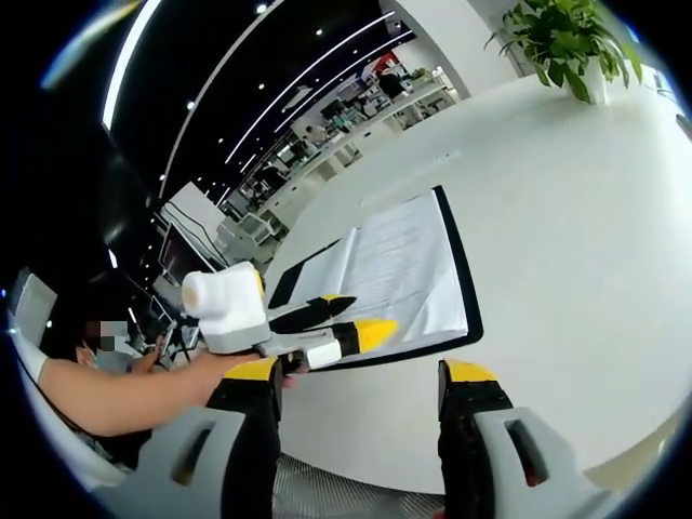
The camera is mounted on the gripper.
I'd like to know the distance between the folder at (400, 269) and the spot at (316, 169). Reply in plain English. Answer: Around 2914 millimeters.
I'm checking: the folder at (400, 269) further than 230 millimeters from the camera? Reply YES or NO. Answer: YES.
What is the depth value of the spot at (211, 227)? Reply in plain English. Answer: About 3727 millimeters from the camera.
